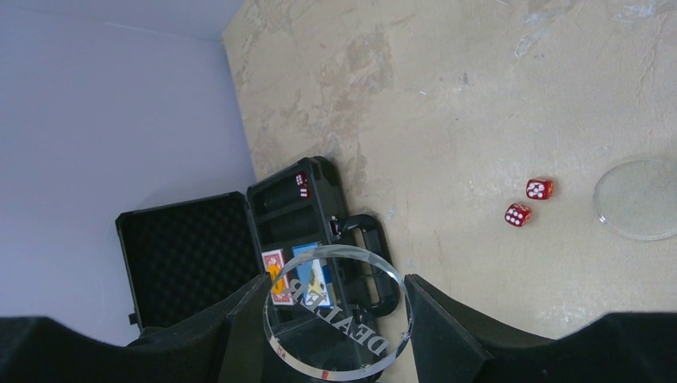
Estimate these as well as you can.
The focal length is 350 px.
Now determine: pixel <322, 365> or pixel <325, 27>, which is farther from the camera? pixel <325, 27>
Is distance camera to pixel <500, 199> smaller than 70 cm? (yes/no) yes
Pick the nearer of pixel <232, 71> and pixel <306, 85>. pixel <306, 85>
Work out how much farther pixel <130, 151> lies from the camera than pixel <407, 200> does. Use centimeters. 16.3 cm
Roughly how far is pixel <407, 200> from pixel <130, 151> in the actual scene (centimeters)? 49.1 cm
